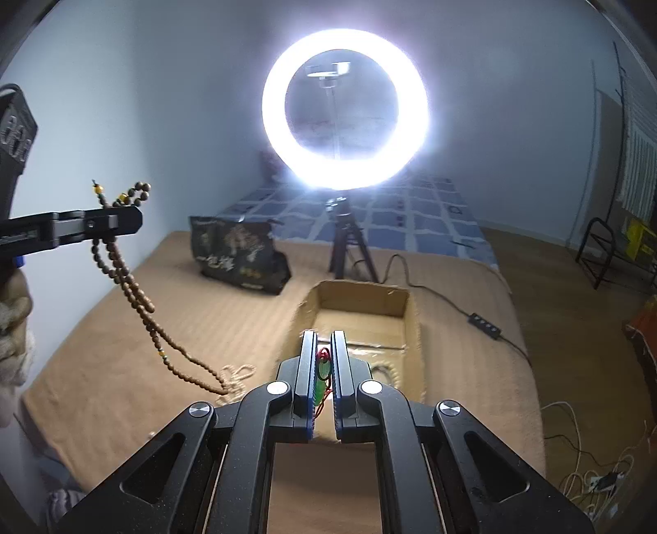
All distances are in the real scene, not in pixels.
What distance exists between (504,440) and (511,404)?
62 mm

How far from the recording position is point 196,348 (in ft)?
1.27

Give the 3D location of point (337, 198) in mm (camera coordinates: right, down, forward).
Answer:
(23, -125, 410)

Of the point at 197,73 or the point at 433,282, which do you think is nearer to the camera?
the point at 433,282

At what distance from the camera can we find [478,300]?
1.491 feet

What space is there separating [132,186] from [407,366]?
800 mm

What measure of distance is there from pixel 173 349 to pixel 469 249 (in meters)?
0.76

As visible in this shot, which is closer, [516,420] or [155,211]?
[516,420]

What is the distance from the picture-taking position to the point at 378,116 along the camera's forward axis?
295 mm

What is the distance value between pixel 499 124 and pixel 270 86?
1519mm

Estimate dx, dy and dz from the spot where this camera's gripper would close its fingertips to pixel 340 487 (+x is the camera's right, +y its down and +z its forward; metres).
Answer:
(0.019, 0.208, 0.082)

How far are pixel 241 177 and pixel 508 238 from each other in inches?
66.28

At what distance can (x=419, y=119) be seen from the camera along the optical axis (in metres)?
0.26

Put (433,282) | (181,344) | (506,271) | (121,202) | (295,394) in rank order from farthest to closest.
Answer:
1. (506,271)
2. (433,282)
3. (181,344)
4. (121,202)
5. (295,394)

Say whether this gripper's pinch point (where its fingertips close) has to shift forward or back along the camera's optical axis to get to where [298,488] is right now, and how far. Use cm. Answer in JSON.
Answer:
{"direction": "forward", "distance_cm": 8.2}

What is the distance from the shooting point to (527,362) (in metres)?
0.32

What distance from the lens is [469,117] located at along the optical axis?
1.13m

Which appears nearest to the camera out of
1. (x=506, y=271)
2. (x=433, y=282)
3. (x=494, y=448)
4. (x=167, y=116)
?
(x=494, y=448)

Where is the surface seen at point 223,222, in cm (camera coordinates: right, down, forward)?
(-19.8, -10.0, 47.0)

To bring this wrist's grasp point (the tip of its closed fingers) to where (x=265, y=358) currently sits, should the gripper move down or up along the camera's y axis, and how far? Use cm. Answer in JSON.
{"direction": "down", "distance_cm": 9.7}

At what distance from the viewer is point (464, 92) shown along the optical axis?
1042 millimetres

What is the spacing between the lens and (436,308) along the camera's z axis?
1.462 ft

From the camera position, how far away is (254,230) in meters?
0.45

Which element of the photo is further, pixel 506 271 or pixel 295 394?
pixel 506 271

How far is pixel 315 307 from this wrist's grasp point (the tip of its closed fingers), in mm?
307

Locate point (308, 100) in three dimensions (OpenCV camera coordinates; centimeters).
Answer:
(-2.3, -26.6, 32.2)

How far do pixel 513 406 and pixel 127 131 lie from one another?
3.421 ft
